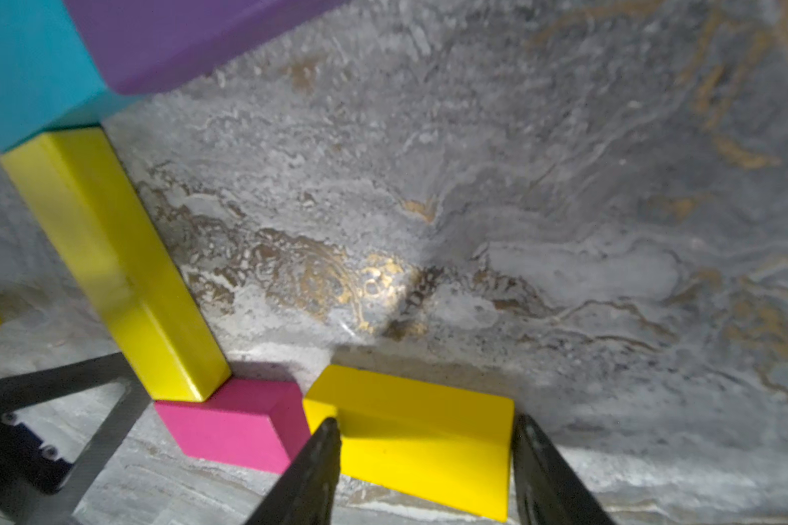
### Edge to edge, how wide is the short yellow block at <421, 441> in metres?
0.033

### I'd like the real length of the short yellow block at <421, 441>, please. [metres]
0.062

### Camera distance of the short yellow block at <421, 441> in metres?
0.093

